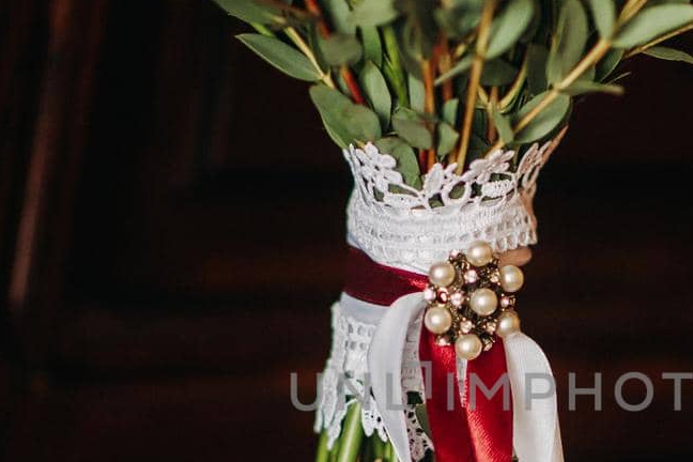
the white lace wrap length estimate (mm) = 111
the white lace wrap measured width (mm) = 54
